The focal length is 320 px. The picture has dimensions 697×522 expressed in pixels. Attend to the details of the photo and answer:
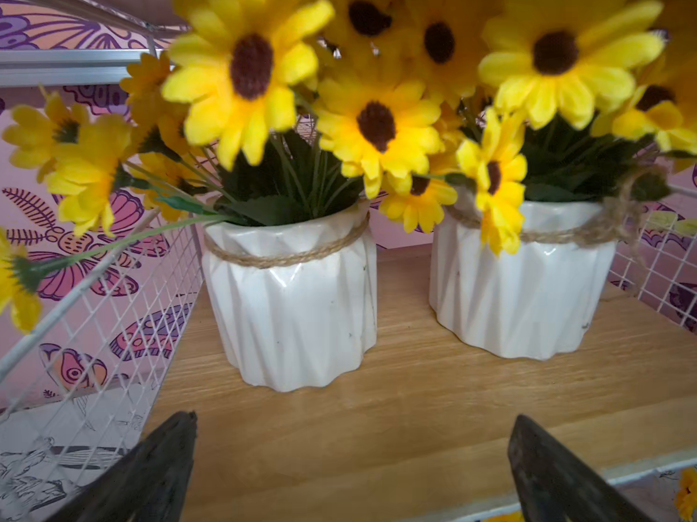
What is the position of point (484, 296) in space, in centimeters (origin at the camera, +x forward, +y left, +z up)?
(15.7, -6.8, -1.7)

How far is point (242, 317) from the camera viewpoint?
0.14m

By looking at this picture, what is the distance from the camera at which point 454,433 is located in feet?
0.45

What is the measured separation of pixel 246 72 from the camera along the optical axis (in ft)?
0.25

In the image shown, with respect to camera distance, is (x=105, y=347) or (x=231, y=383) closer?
(x=231, y=383)

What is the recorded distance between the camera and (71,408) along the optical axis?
453 millimetres

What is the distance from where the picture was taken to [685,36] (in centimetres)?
8.6

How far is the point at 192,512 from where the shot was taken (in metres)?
0.12

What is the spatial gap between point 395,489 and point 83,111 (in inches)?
7.49

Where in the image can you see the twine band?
(288, 259)

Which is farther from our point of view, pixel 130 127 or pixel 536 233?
pixel 536 233

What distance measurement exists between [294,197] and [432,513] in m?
0.12

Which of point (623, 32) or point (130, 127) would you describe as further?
point (130, 127)

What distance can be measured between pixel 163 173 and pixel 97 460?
419mm

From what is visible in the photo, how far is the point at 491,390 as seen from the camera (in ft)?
0.50

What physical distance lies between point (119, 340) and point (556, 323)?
0.56 meters

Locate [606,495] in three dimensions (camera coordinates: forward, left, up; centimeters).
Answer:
(6.7, -5.4, -4.6)

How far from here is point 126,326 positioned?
47.9 cm
